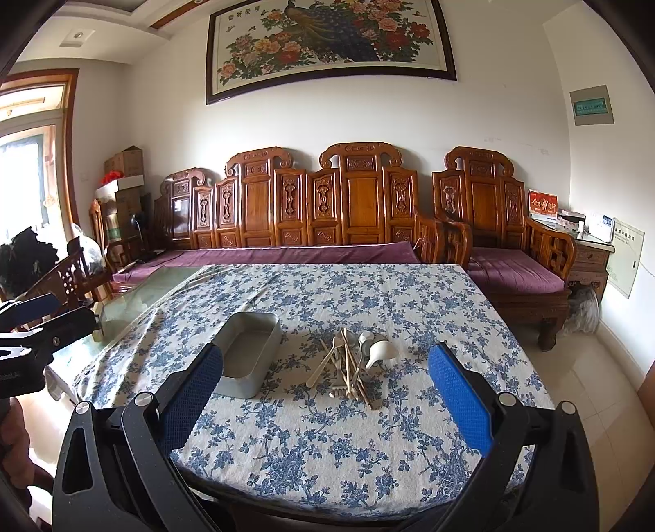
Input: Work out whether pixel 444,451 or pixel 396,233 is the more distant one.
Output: pixel 396,233
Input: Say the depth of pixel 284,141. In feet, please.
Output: 5.0
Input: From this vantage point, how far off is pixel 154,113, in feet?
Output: 5.0
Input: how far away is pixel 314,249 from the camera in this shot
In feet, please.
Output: 5.0
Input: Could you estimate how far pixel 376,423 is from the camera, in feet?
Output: 1.1
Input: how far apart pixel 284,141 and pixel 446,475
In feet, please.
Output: 5.9
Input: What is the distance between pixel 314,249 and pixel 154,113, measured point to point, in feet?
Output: 6.5
